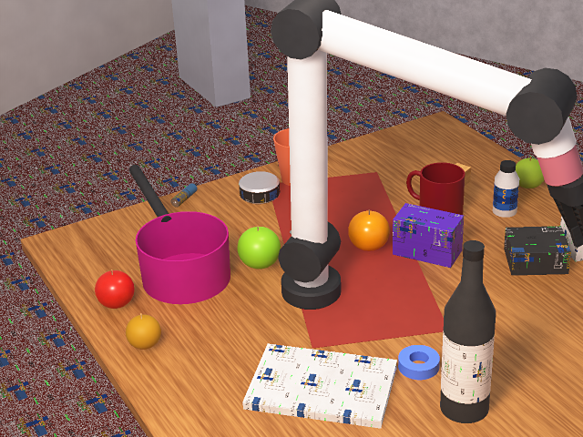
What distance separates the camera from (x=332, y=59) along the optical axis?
4.636 metres

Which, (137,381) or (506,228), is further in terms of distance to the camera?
(506,228)

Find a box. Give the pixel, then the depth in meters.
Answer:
(427, 235), 2.023 meters

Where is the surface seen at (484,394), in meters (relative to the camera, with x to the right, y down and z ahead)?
(0.293, 0.268, 1.657)

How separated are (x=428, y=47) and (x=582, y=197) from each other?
12.51 inches

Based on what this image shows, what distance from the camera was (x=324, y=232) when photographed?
74.65 inches

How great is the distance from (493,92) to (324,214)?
1.361 feet

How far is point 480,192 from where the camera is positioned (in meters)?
2.270

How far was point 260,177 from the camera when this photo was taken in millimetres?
2285

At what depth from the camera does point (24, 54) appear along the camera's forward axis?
430.8 centimetres

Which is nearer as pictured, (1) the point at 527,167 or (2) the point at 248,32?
(1) the point at 527,167

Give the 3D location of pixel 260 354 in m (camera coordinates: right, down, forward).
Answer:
(-0.053, 0.230, 1.840)

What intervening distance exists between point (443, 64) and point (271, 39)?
3308 mm

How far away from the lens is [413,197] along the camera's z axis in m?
2.220

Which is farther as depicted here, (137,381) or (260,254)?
(260,254)

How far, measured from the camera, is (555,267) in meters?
1.997

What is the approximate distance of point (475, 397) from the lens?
5.415 feet

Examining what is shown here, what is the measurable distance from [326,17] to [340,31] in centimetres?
3.3
